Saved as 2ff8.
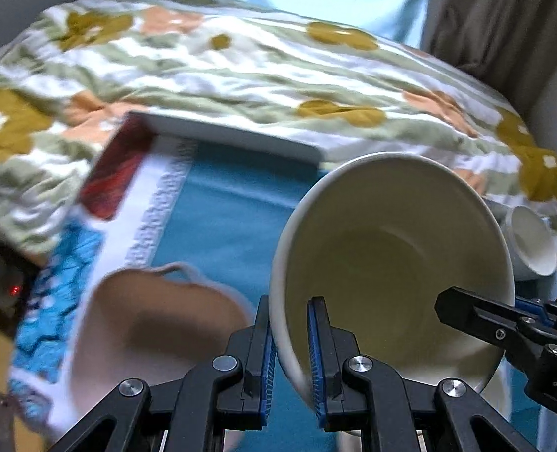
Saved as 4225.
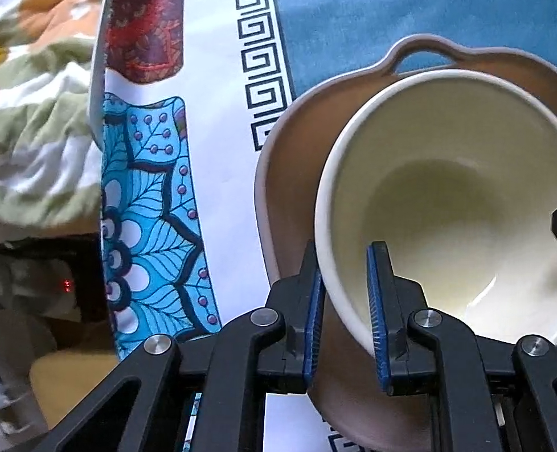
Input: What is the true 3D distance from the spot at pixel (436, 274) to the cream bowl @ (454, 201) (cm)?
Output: 3.4
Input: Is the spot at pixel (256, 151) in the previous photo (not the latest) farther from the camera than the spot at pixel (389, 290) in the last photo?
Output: yes
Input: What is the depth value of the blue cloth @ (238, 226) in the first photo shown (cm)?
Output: 34.3
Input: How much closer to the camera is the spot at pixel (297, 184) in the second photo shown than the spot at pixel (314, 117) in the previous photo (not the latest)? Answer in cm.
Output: 52.7
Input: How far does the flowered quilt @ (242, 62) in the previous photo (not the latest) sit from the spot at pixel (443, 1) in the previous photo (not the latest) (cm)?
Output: 95.5
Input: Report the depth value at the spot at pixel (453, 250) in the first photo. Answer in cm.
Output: 13.7
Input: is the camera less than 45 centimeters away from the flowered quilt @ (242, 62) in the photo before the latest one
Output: no
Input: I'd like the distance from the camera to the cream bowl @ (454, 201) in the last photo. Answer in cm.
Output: 14.2
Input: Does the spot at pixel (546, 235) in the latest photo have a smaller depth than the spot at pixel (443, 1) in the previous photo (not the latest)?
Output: yes
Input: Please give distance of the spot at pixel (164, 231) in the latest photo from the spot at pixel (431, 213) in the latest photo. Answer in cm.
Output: 13.8
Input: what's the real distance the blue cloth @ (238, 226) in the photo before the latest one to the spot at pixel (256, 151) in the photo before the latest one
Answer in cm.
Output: 11.3
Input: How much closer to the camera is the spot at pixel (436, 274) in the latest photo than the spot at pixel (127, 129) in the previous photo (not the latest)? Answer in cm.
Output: 20.9
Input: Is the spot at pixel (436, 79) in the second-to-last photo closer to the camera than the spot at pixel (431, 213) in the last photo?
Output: no
